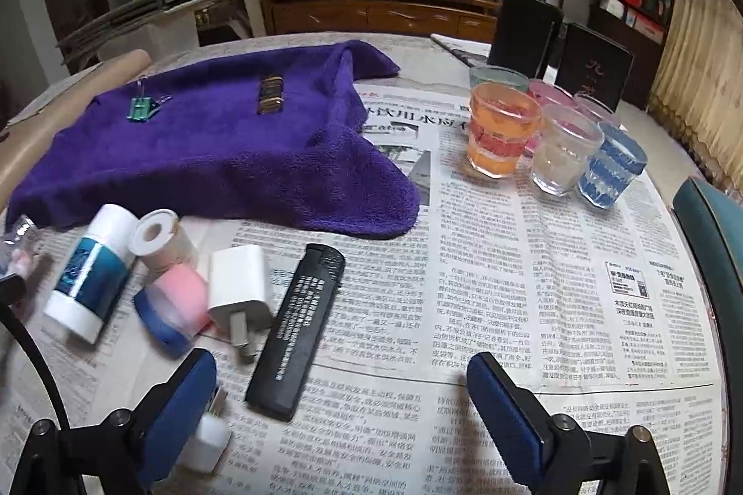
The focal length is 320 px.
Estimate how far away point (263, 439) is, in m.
0.109
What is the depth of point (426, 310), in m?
0.138
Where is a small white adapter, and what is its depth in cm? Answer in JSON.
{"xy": [206, 438], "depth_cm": 9.3}
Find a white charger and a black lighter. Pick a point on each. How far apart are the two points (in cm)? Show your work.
White charger: pixel (240, 288), depth: about 12.0 cm
Black lighter: pixel (296, 331), depth: about 12.5 cm
Difference across the image: about 2.8 cm
Depth difference = 12.5 - 12.0 = 0.5 cm
Straight-line distance = sqrt(difference across the image^2 + depth difference^2) = sqrt(2.8^2 + 0.5^2) = 2.8 cm
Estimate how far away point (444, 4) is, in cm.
133.9
